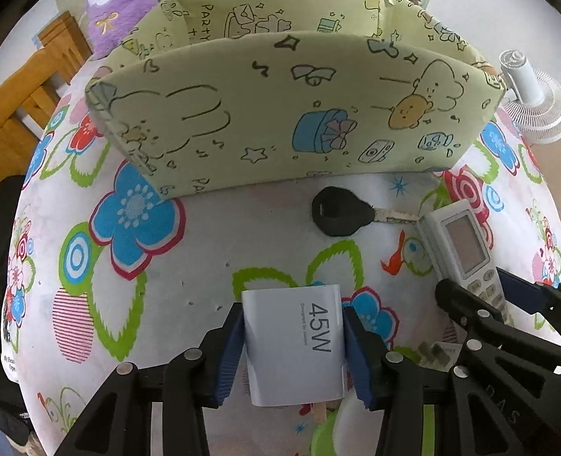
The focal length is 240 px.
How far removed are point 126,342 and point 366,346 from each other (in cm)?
13.9

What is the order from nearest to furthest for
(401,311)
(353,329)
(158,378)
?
(158,378)
(353,329)
(401,311)

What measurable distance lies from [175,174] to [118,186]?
0.077 meters

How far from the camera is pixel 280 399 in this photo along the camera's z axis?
0.281ft

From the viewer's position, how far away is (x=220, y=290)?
127mm

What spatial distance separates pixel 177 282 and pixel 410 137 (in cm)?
15.4

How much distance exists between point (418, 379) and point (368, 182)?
0.409ft

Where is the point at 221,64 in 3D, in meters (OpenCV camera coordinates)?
(-0.019, -0.053, 0.062)

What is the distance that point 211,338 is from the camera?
82 mm

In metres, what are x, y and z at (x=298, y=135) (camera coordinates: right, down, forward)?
(0.008, -0.042, 0.103)

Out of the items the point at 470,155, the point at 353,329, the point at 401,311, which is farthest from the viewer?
the point at 470,155

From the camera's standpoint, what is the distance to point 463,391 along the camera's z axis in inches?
1.69

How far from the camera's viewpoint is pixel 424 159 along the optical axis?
0.128 m

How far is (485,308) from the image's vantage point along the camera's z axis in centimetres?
8.0

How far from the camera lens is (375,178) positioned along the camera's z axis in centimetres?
15.1

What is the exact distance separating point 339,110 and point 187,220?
0.350 ft

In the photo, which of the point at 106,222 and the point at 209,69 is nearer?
the point at 209,69

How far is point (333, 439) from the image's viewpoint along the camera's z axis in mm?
80

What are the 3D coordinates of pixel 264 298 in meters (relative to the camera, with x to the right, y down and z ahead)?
(-0.007, 0.030, 0.099)

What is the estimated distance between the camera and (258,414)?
0.103 m

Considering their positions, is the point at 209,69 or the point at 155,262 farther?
the point at 155,262

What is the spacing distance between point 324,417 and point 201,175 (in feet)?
0.495

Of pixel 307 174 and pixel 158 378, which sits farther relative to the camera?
pixel 307 174
